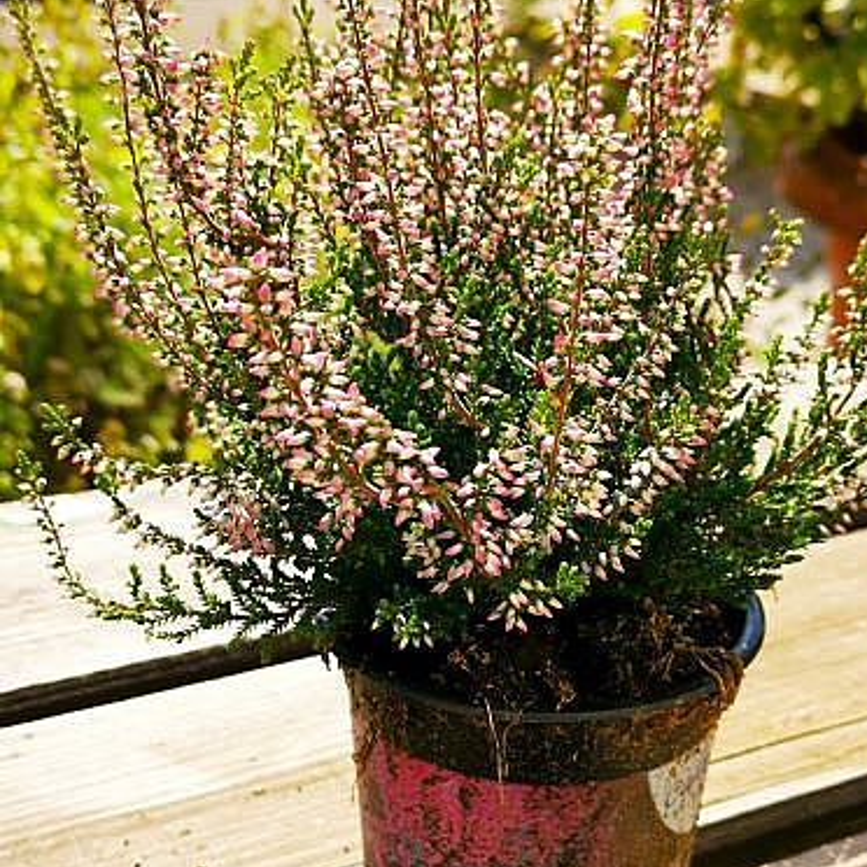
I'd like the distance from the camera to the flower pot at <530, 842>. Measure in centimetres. 67
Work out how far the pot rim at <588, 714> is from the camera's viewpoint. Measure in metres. 0.65
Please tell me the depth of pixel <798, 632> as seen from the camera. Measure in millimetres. 885
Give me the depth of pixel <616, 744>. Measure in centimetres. 66
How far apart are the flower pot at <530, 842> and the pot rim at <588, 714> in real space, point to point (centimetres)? 5
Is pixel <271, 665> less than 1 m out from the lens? Yes.
